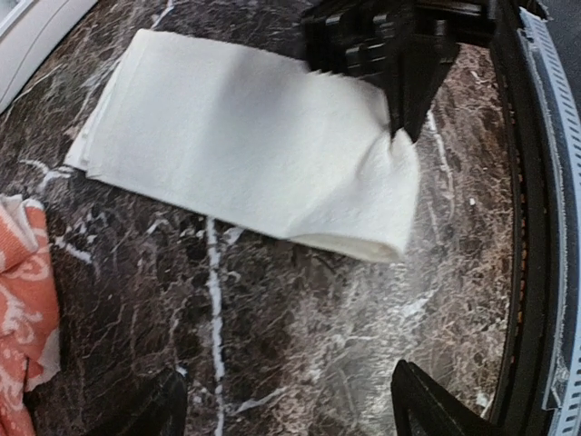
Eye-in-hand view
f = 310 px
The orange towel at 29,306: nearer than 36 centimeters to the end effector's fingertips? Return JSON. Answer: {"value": true}
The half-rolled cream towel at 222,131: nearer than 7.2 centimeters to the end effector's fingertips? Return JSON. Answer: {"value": false}
